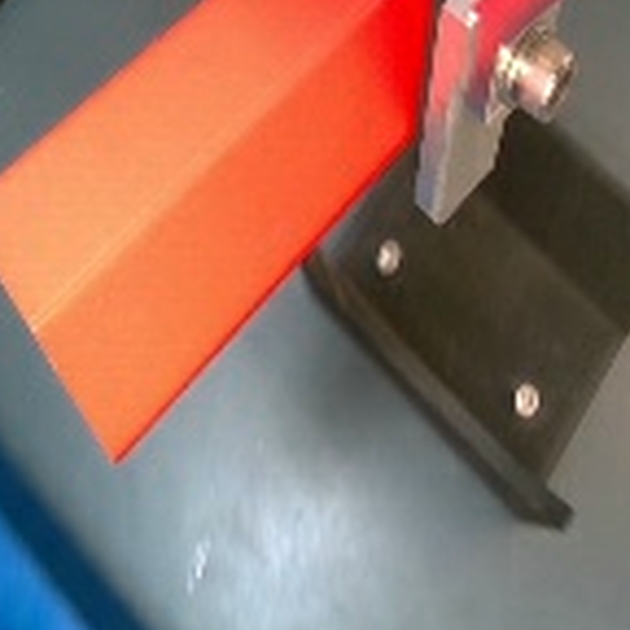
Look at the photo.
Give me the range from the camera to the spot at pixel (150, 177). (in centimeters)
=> Approximately 10.3 cm.
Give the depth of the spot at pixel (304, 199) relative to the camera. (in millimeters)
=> The depth is 124 mm.
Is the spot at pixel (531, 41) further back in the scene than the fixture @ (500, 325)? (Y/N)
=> N
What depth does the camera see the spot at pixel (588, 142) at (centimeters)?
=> I'd estimate 31.9 cm.
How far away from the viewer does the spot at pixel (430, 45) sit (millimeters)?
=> About 134 mm from the camera.
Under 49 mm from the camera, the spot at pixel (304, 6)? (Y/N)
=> N
